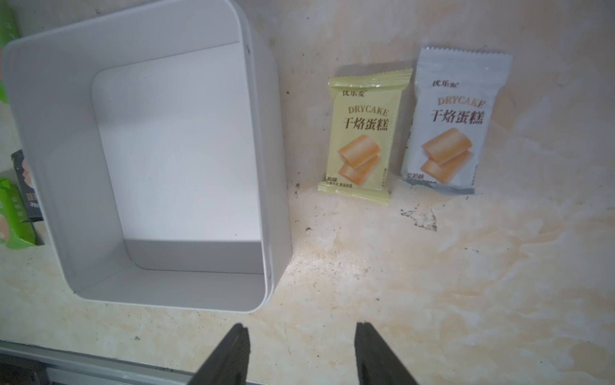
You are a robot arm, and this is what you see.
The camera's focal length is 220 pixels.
<question>What is the distance between pixel 184,219 and pixel 399,300, measured point to point (cm)? A rough figure will do.</question>
<answer>21 centimeters</answer>
<question>From where this photo was taken, how far away is pixel 489,109 (cm)? A rough figure will do.</question>
<answer>14 centimeters</answer>
<question>Under 8.8 centimeters from the camera, pixel 125,118? Write 1 for yes and 0 for no.</question>
<answer>0</answer>
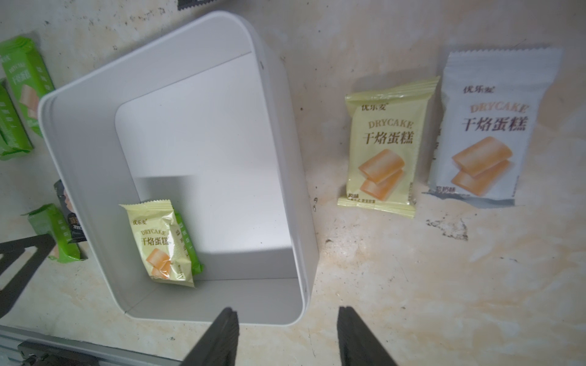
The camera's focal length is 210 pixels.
<question>What is the distance between pixel 352,335 and pixel 255,158, measured point to point (cm)? A rough figure will do.</question>
<answer>14 centimeters</answer>
<question>From where this photo was taken, how far away is pixel 121,145 (cm)? A rough figure will do.</question>
<answer>20 centimeters</answer>
<question>Under 10 centimeters from the camera, pixel 352,335? Write 1 for yes and 0 for no.</question>
<answer>1</answer>
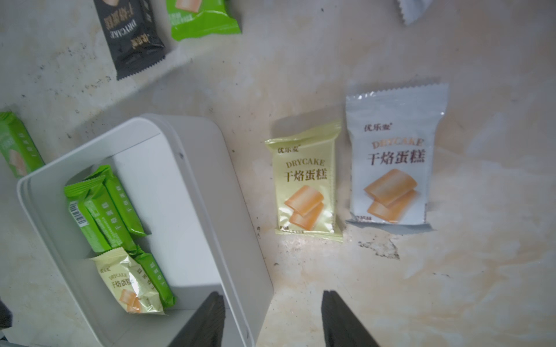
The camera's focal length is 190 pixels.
<question>What is the distance between pixel 348,332 and pixel 501,149, measured point to point (cm)? A rough figure will do.</question>
<answer>14 centimeters</answer>
<question>From where this photo was taken, how far away is pixel 161,86 (cm)? A rough figure will do.</question>
<answer>17 centimeters</answer>
<question>Under 3 centimeters from the camera, pixel 348,332? Write 1 for yes and 0 for no.</question>
<answer>0</answer>
